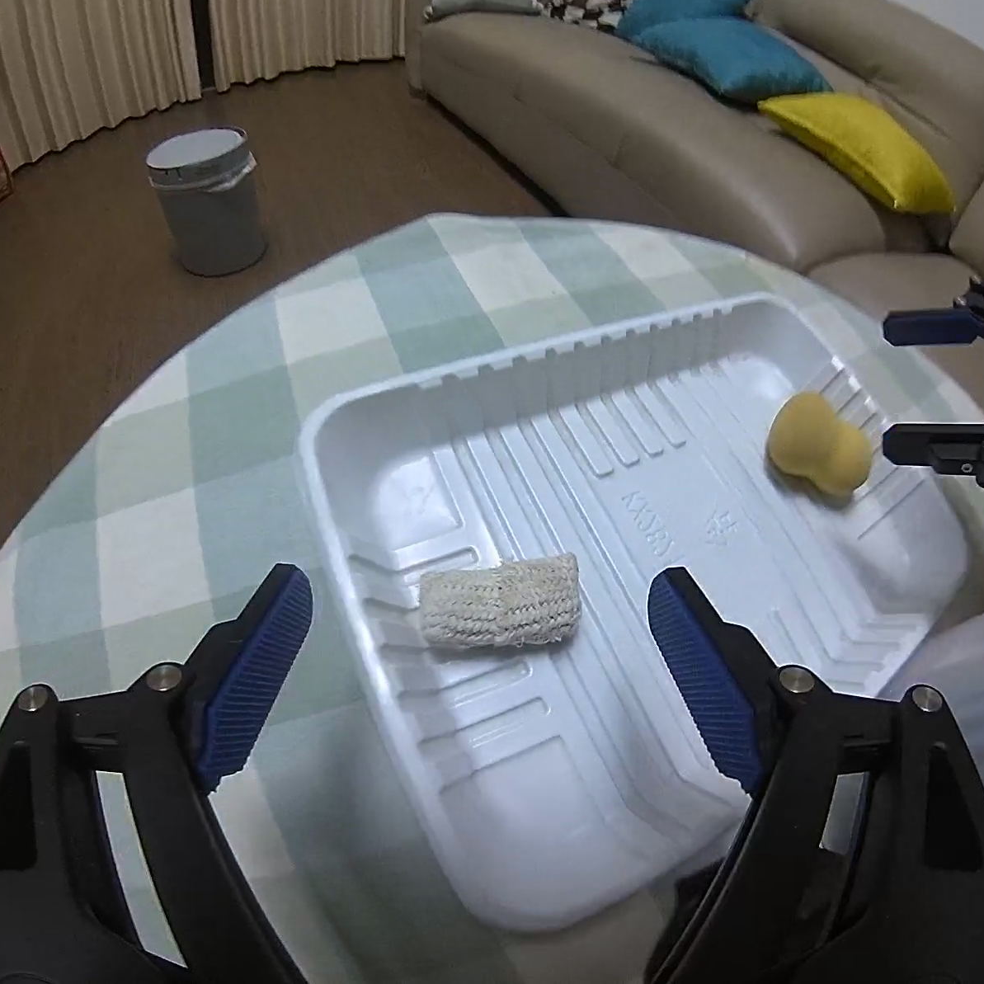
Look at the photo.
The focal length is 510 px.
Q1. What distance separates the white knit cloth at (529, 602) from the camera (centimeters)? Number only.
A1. 15.5

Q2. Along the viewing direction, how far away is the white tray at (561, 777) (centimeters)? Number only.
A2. 13.9

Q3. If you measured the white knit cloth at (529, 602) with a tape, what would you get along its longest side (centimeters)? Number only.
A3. 5.1

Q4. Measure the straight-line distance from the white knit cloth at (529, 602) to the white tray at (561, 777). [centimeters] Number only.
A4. 6.2

